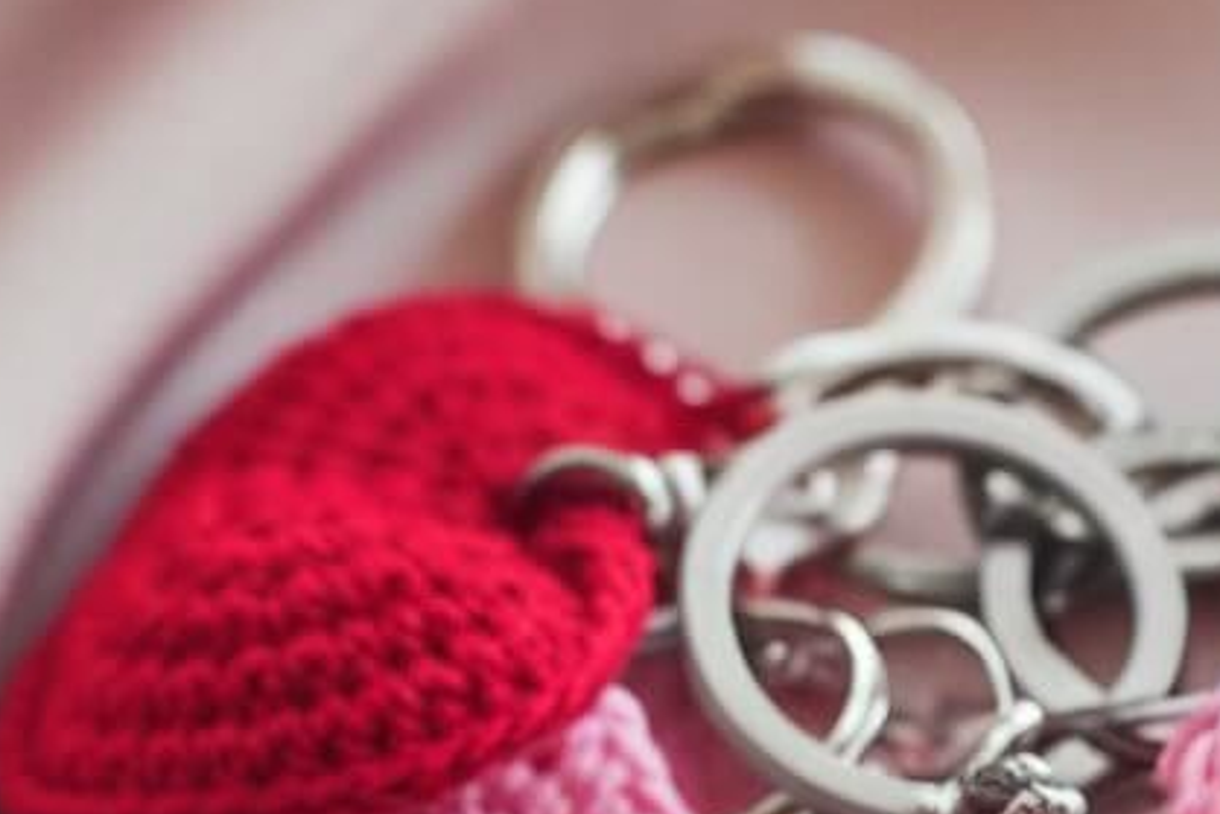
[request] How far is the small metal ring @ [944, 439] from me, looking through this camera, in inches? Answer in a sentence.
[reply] The distance from the camera to the small metal ring @ [944, 439] is 12.0 inches.
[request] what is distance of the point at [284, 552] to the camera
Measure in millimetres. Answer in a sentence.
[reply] From where the picture was taken, the point at [284, 552] is about 285 millimetres away.
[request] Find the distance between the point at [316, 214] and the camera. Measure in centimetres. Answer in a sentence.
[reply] The point at [316, 214] lies at roughly 34.2 centimetres from the camera.
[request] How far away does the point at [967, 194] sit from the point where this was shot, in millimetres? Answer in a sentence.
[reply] The point at [967, 194] is at a depth of 342 millimetres.
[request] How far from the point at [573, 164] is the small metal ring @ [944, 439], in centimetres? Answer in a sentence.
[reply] The distance from the small metal ring @ [944, 439] to the point at [573, 164] is 5.4 centimetres.
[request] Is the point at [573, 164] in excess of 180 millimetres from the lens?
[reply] yes
